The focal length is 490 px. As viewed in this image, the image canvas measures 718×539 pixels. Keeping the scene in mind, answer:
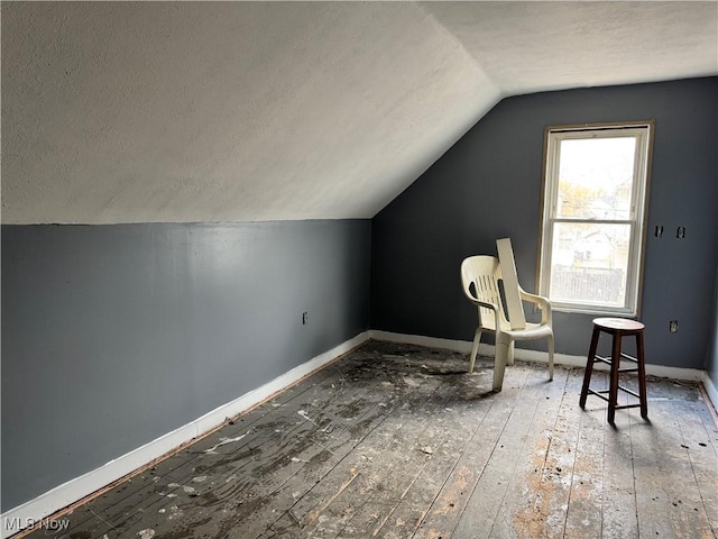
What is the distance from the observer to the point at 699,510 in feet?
7.02

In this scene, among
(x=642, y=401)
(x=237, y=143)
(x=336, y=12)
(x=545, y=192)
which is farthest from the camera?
(x=545, y=192)

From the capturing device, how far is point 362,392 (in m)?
3.47

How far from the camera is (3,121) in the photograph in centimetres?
144

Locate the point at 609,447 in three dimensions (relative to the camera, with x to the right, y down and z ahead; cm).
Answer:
(140, 99, 272)

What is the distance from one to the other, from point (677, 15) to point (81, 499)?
11.9 feet

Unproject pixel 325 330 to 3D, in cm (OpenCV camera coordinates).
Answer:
(-28, 52, 410)

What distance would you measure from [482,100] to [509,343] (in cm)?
192

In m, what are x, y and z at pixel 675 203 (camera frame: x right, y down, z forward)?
(2.44, -0.50, 3.74)

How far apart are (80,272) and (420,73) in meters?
2.03

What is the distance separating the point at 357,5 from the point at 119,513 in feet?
7.51

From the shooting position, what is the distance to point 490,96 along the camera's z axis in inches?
154

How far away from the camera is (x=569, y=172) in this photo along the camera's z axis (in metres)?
4.06

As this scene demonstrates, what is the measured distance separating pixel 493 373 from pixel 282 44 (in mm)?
2985

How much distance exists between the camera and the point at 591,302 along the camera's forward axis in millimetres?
4090

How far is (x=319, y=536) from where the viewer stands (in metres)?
1.92

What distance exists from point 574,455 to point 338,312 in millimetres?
2236

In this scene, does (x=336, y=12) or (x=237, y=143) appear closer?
(x=336, y=12)

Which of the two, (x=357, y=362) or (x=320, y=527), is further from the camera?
(x=357, y=362)

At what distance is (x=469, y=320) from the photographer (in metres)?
4.49

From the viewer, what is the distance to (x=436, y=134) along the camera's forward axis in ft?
12.5

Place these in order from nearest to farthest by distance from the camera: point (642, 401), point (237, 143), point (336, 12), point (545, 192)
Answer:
point (336, 12) → point (237, 143) → point (642, 401) → point (545, 192)

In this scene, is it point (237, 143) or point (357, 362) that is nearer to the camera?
point (237, 143)
